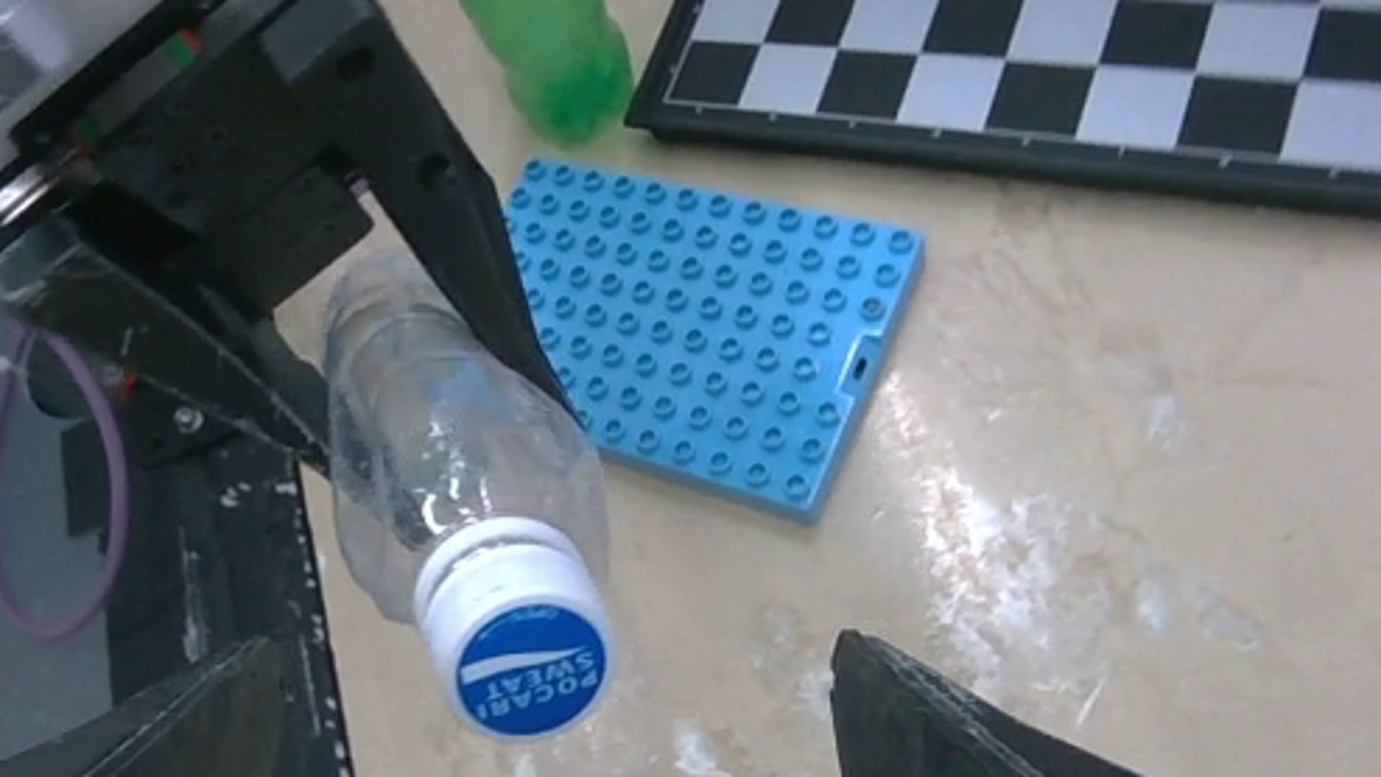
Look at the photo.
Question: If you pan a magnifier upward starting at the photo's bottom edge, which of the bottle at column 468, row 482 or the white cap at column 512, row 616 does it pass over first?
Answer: the white cap

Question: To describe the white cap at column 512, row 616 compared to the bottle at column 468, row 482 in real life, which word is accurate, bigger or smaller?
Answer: smaller

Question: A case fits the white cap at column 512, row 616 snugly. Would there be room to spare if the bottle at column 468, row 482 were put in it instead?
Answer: no

